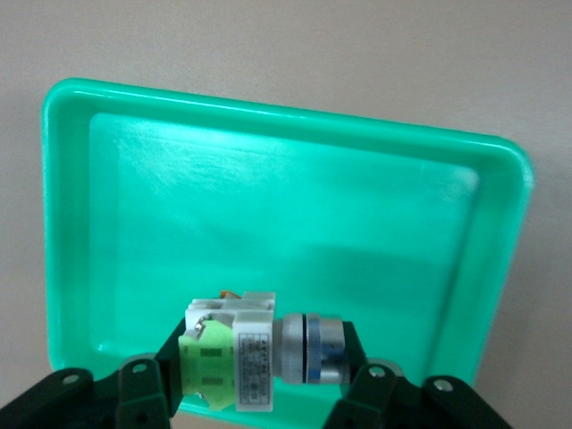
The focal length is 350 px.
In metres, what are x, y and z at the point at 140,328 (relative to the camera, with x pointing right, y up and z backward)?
(-0.128, -0.095, -0.298)

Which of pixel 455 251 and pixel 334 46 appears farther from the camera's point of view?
pixel 455 251

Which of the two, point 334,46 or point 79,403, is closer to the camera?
point 79,403

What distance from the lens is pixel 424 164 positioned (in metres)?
0.242

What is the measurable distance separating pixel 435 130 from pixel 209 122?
5.97 inches

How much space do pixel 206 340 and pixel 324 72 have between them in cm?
19.1

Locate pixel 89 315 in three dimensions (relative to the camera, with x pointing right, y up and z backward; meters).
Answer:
(-0.174, -0.085, -0.300)

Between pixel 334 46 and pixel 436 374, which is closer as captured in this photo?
pixel 334 46

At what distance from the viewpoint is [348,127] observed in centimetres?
21.9

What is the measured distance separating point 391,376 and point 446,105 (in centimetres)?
19.2

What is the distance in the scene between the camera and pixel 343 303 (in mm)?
273

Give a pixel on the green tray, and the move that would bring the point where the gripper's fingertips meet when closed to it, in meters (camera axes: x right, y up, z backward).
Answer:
(295, 206), offset (0.015, 0.071, -0.095)

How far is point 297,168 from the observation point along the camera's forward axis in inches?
9.96

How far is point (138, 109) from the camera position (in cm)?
24.4

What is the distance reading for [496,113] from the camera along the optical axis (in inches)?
9.12

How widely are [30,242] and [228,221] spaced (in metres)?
0.175

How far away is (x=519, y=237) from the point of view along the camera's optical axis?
0.815ft

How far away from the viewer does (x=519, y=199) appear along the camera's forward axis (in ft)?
0.715
